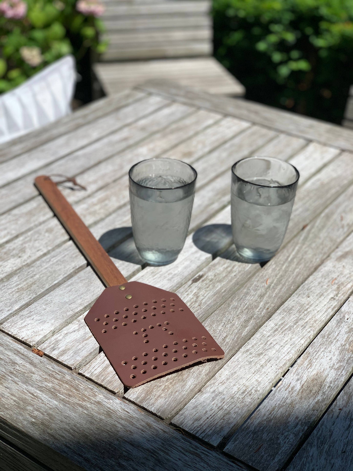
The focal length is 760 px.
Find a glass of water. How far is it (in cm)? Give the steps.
Location: (262, 205)
Edge pixels: (254, 262), (267, 157)
Size in the image = sqrt((267 - 254)**2 + (262 - 157)**2) = 106 px
Real size ~ 12.5 cm
Distance = focal length * real size / size in the image = 760 * 12.5 / 106 = 89.6 cm
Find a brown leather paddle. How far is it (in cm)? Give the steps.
Location: (133, 311)
Edge pixels: (35, 180), (178, 369)
Size in the image = sqrt((178 - 35)**2 + (369 - 180)**2) = 237 px
Real size ~ 25.3 cm
Distance = focal length * real size / size in the image = 760 * 25.3 / 237 = 81.1 cm
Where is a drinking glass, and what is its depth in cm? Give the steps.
Location: (161, 207)
Edge pixels: (158, 264), (164, 158)
Size in the image = sqrt((164 - 158)**2 + (264 - 158)**2) = 106 px
Real size ~ 12.4 cm
Distance = focal length * real size / size in the image = 760 * 12.4 / 106 = 88.9 cm
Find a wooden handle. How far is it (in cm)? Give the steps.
Location: (79, 232)
Edge pixels: (39, 176), (117, 283)
Size in the image = sqrt((117 - 39)**2 + (283 - 176)**2) = 132 px
Real size ~ 16.7 cm
Distance = focal length * real size / size in the image = 760 * 16.7 / 132 = 96.2 cm
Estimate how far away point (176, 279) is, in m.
0.89
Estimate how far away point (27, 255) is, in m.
0.93
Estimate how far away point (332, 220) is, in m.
1.01
